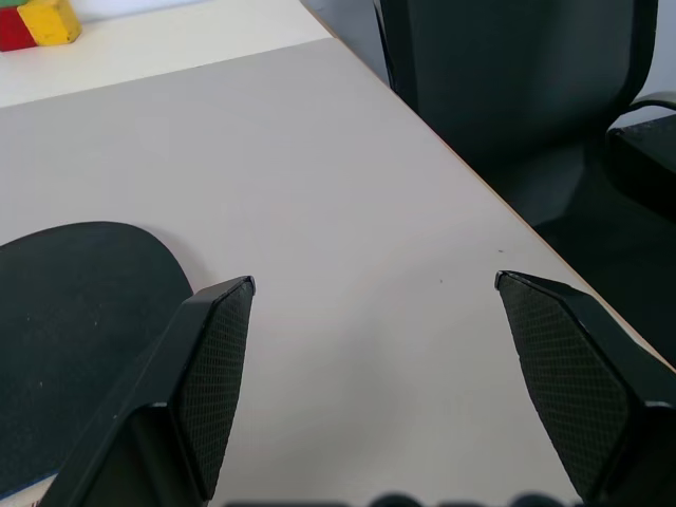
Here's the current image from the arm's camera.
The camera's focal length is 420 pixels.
<question>The spot at 62,273 closer than 30 centimetres to the lens?</question>
<answer>Yes.</answer>
<question>What depth would a depth sensor at the camera report for the spot at 233,287? A rough figure will do. Reply in plain English.</question>
<answer>The camera is 9 centimetres from the spot at 233,287.</answer>
<question>how much deeper in the frame is the spot at 21,450 than the spot at 208,426
A rough figure will do. Reply in plain English.</question>
<answer>Looks like 10 centimetres.</answer>
